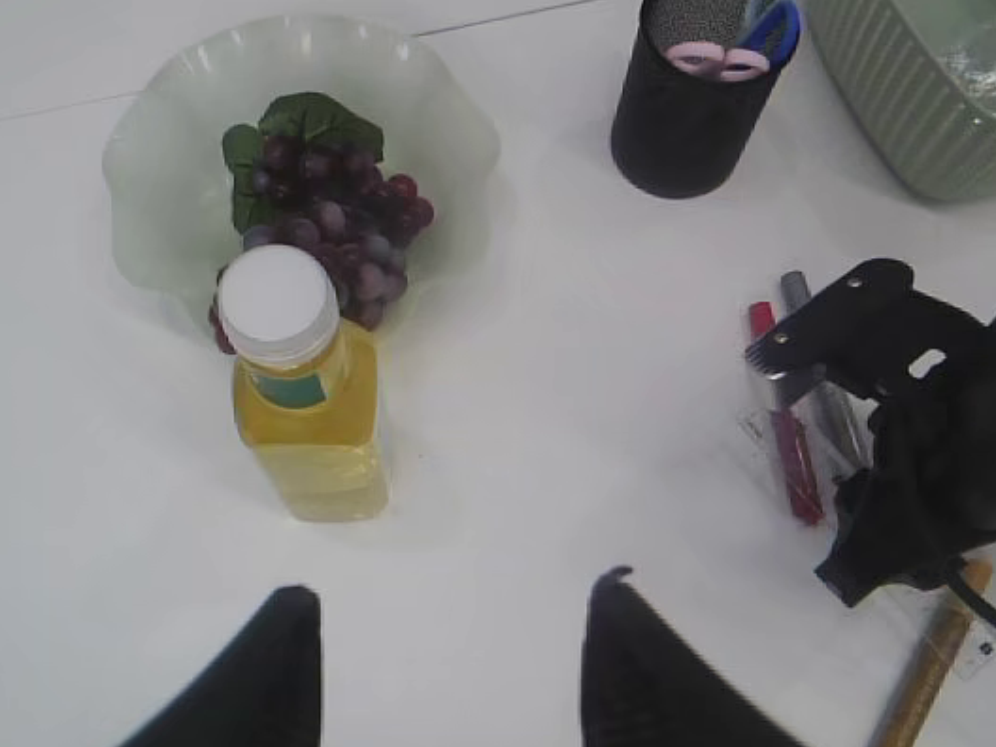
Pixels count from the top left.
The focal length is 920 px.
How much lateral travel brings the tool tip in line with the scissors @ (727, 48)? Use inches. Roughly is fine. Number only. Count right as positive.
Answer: +6
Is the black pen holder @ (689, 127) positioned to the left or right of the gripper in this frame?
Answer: right
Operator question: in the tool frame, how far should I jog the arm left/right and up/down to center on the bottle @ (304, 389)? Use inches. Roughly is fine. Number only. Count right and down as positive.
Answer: -2, +2
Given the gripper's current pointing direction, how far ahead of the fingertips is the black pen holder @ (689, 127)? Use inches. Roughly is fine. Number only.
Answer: 17
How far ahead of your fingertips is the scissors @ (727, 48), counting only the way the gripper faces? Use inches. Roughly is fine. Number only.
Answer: 16
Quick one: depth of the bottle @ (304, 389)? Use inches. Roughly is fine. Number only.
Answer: 14
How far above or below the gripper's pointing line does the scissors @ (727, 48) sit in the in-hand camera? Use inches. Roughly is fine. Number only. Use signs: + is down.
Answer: -3
